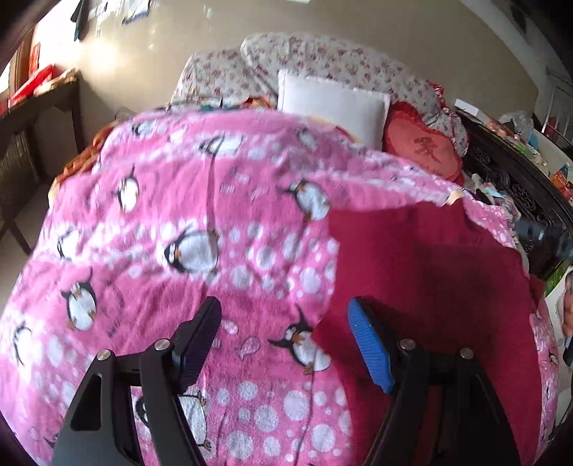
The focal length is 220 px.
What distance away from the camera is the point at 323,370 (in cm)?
15.0

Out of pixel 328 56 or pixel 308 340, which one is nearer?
pixel 308 340

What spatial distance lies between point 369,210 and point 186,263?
18.0 centimetres

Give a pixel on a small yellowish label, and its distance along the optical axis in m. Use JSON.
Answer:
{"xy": [452, 196], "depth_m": 0.222}

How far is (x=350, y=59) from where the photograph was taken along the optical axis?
1.939ft

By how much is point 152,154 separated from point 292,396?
0.286 metres

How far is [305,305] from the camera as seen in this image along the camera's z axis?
18.0 centimetres

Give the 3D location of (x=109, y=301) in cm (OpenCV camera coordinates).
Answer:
(-13.6, 4.7, 12.6)

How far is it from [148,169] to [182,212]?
75mm

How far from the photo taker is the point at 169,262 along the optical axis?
0.170m

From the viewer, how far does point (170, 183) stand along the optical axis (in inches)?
7.20

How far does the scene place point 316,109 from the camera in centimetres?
58.7

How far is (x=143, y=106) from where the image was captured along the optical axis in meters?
0.892

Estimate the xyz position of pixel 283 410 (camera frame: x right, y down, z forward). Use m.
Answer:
(-0.001, 0.121, 0.123)

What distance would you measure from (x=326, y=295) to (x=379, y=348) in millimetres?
112

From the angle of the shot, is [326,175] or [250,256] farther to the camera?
[326,175]

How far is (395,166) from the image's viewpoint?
1.305 feet

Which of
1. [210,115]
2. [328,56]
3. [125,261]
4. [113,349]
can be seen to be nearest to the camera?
[113,349]

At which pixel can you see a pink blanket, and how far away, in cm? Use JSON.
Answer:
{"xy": [201, 222], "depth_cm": 17.5}
